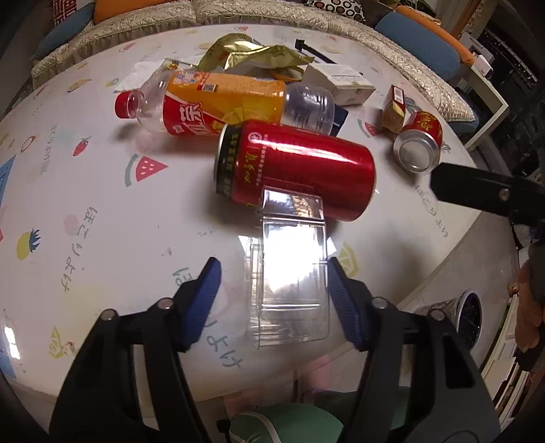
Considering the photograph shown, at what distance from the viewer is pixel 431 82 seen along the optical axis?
616 millimetres

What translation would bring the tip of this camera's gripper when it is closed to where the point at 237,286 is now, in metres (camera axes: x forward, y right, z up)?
(0.013, -0.026, -0.018)

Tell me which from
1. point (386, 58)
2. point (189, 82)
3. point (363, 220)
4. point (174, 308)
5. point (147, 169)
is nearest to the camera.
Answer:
point (174, 308)

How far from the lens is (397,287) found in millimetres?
168

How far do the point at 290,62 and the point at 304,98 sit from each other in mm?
152

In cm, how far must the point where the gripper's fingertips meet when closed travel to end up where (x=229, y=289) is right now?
3.9

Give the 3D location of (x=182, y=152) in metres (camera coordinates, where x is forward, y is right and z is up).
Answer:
(0.181, -0.087, 0.058)

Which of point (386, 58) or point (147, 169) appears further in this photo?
point (386, 58)

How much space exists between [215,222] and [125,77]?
0.304m

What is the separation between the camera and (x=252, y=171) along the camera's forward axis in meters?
0.121

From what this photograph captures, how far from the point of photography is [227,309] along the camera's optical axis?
135mm

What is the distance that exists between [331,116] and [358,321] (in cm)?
15.6

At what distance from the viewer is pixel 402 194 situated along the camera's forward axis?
0.218 metres

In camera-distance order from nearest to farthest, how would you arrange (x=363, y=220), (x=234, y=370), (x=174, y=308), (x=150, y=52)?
(x=174, y=308) < (x=234, y=370) < (x=363, y=220) < (x=150, y=52)

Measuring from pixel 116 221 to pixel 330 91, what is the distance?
276 mm

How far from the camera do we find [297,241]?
0.364 ft

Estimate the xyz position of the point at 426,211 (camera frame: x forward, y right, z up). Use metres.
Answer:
(0.218, 0.196, 0.001)

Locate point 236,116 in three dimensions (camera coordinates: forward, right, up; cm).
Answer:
(15.2, -3.0, 7.6)

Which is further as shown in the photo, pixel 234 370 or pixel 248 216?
pixel 248 216

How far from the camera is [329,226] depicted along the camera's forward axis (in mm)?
179

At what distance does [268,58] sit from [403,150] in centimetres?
21.2

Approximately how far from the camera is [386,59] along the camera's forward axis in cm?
67.9

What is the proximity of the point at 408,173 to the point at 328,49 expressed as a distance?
38.2 cm

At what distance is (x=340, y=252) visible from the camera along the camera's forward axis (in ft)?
0.560

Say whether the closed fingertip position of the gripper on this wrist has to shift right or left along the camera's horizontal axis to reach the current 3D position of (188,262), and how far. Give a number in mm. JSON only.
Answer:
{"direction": "left", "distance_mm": 63}

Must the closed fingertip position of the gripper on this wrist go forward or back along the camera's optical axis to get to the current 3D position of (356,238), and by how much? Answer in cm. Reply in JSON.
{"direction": "forward", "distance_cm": 5.0}

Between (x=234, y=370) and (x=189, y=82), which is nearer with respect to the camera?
(x=234, y=370)
